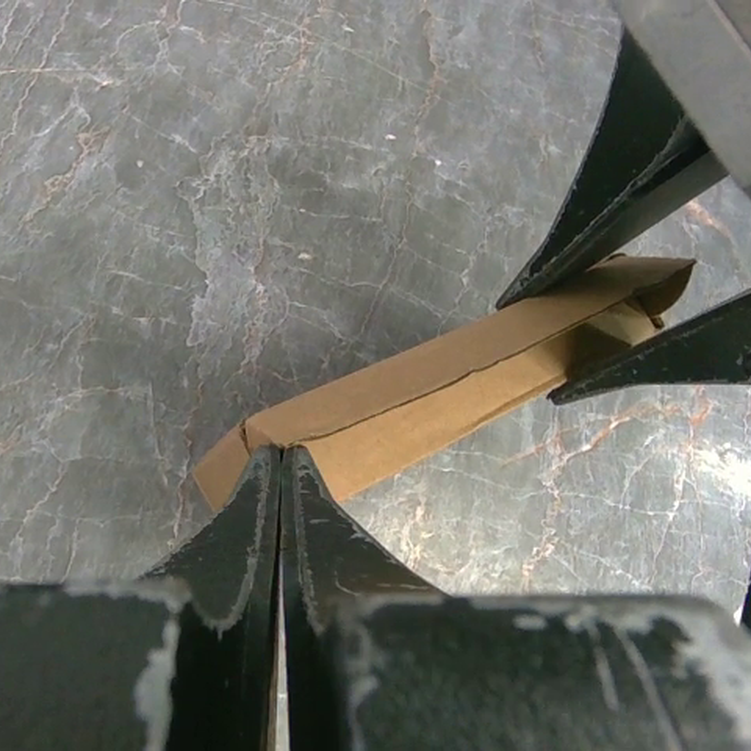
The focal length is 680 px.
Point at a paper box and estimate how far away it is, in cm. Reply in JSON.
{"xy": [402, 407], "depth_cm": 16.7}
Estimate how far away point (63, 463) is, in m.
0.228
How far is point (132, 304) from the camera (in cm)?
24.8
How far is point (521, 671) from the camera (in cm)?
3.1
